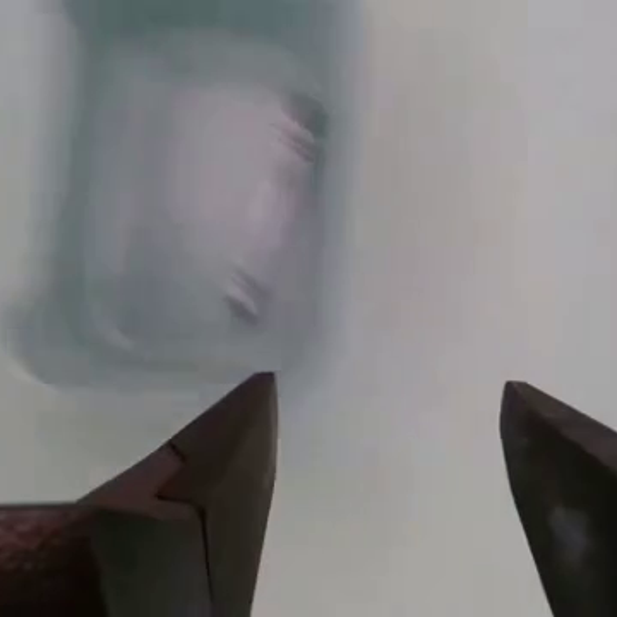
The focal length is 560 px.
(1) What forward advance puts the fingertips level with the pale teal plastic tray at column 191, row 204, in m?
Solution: 0.132 meters
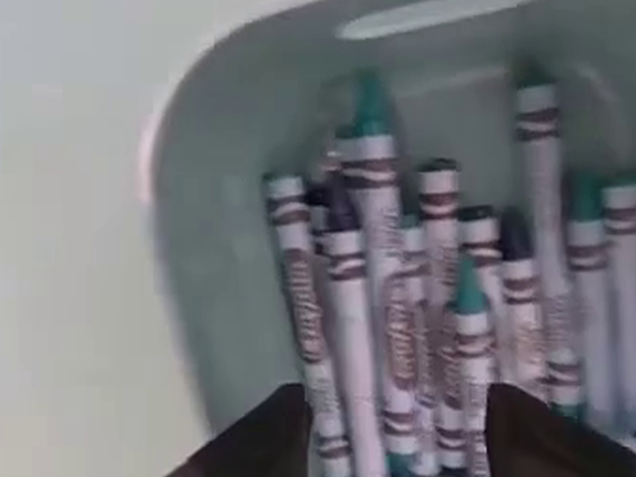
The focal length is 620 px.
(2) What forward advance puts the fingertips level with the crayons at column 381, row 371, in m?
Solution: 0.031 meters
